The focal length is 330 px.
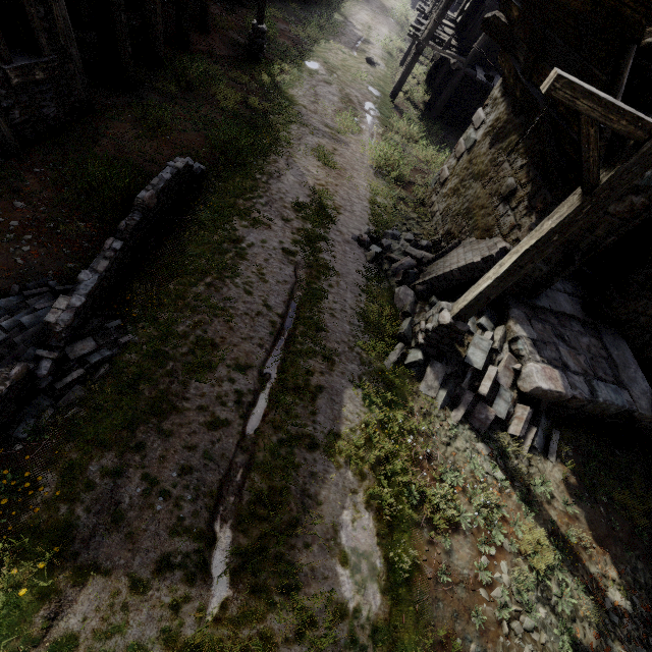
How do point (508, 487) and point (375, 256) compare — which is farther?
point (375, 256)

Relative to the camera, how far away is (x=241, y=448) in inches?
176

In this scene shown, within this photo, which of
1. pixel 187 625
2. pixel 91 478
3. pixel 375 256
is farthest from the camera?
pixel 375 256

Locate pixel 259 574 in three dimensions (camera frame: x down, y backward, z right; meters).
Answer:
(2.82, -3.71, -0.76)

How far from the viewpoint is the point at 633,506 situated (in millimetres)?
6406

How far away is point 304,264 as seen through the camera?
23.9 ft

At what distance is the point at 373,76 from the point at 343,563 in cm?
2229

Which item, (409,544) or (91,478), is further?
(409,544)

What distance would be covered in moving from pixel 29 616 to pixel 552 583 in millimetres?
6535

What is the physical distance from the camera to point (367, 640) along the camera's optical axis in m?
3.69

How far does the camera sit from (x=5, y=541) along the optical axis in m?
3.26

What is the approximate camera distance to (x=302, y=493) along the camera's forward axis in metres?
4.37

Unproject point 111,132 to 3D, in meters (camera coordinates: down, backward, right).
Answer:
(-4.69, -7.91, -5.21)

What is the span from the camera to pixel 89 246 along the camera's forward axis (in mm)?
5742

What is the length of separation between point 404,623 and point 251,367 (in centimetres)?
388

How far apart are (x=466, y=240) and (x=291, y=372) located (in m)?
6.18

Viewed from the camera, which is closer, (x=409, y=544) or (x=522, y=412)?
(x=409, y=544)

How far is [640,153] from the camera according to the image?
3.51 metres

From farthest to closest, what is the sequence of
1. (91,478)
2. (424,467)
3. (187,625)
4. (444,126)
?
(444,126), (424,467), (91,478), (187,625)

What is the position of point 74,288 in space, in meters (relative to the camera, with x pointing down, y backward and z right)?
(-0.51, -4.44, -3.42)

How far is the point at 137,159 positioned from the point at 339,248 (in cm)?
520

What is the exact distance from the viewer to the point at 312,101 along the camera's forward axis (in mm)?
13391

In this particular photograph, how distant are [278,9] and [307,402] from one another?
2470cm
